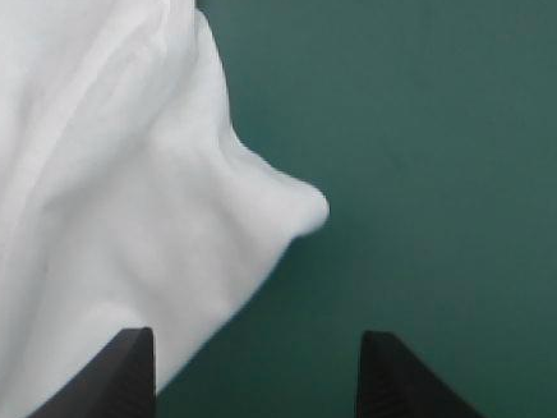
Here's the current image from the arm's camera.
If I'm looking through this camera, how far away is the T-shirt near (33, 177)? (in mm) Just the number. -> 183
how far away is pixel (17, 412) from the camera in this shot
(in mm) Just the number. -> 190
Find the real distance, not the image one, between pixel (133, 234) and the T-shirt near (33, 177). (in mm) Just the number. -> 34
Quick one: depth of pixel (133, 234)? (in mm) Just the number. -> 192
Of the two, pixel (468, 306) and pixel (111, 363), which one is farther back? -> pixel (468, 306)
